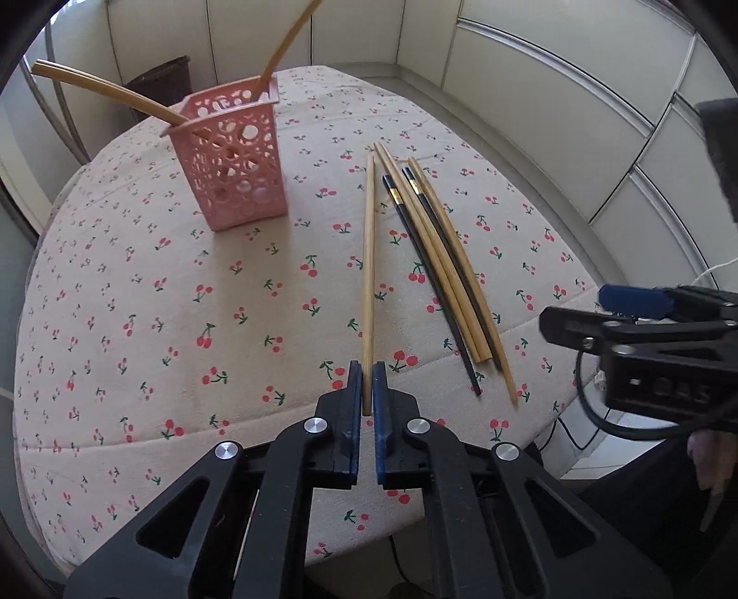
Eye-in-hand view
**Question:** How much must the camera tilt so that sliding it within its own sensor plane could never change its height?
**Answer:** 29 deg

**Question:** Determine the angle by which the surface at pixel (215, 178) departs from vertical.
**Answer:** 2 deg

